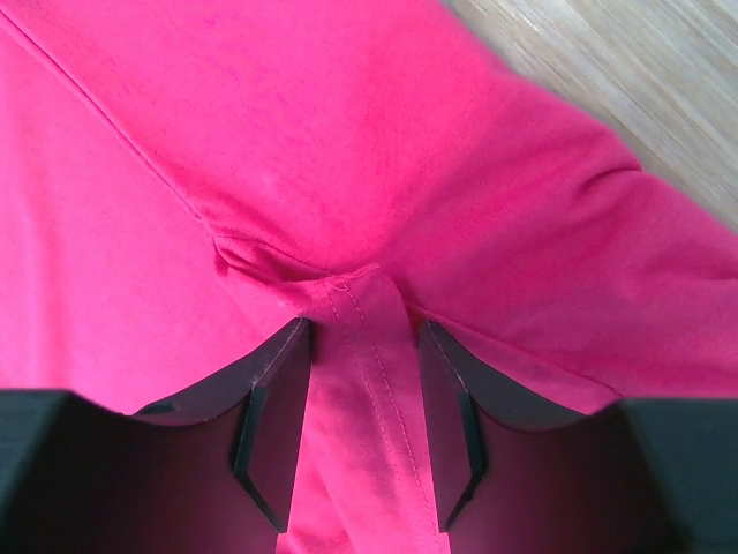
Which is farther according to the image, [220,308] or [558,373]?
[220,308]

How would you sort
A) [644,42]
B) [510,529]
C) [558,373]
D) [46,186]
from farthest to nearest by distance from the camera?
1. [46,186]
2. [558,373]
3. [644,42]
4. [510,529]

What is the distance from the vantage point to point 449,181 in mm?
139

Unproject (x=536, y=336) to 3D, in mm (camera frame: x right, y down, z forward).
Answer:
(53, 19, 143)

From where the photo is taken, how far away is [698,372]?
0.131m

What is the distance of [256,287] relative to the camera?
0.521 ft

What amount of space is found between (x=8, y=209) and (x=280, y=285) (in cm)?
15.0

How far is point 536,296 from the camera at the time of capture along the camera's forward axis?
0.459ft

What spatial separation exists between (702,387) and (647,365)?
16 mm

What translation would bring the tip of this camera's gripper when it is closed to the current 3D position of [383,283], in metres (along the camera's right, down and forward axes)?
(0.007, -0.016, -0.002)

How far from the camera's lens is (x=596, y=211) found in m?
0.129

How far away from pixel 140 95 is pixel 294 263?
9.0 centimetres

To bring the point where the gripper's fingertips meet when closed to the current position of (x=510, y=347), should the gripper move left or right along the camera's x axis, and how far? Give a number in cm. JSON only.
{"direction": "right", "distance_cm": 4.8}

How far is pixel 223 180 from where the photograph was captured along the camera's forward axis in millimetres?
167

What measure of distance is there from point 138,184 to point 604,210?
0.171 meters

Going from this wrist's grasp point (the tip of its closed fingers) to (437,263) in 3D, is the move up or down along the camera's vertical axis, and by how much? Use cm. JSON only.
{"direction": "up", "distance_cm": 2.2}

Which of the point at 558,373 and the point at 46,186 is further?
the point at 46,186

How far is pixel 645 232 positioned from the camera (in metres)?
0.126

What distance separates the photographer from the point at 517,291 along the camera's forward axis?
14.2 centimetres

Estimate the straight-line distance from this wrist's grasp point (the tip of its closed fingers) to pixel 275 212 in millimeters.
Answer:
53

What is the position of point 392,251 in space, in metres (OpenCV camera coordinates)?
(0.007, -0.008, 0.150)

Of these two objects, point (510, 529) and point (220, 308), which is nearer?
point (510, 529)

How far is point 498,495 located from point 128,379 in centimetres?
20.3

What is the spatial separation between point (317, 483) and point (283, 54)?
169 mm

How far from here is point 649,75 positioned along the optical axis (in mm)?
123

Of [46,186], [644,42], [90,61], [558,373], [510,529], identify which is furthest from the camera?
[46,186]

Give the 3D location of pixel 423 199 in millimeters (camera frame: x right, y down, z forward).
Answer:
(17, -24, 143)
